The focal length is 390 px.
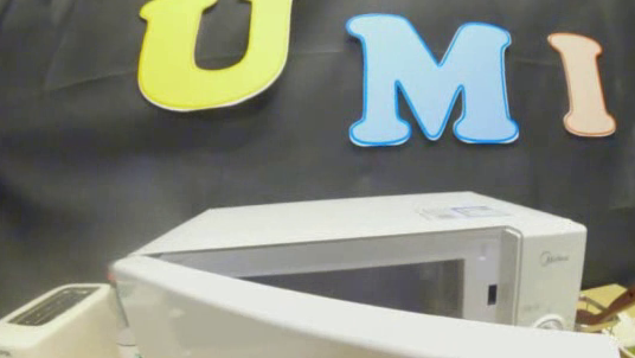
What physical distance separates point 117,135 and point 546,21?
1.011 metres

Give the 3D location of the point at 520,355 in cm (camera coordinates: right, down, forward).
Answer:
(7.2, 7.2, 10.8)

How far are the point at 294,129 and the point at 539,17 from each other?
2.264 feet

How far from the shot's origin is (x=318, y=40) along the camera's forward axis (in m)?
0.716

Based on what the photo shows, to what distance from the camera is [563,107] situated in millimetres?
742

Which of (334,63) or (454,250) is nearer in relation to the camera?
(454,250)

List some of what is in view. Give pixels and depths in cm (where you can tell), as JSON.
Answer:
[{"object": "white toaster", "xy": [51, 357]}, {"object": "white microwave", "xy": [365, 238], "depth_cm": 31.8}]

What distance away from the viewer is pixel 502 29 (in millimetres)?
751

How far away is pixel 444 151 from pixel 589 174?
37.8 centimetres

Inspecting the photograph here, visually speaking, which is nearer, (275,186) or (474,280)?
(474,280)

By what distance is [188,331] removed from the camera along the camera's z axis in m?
0.213

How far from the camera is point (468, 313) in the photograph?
32.7 centimetres

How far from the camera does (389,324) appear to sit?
0.148 metres

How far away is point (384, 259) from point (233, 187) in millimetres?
433

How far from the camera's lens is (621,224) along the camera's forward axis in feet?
2.301

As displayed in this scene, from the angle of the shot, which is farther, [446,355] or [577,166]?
[577,166]

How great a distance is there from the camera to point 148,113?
2.198 feet

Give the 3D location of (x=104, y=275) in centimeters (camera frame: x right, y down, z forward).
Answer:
(-43.9, 19.1, 65.5)
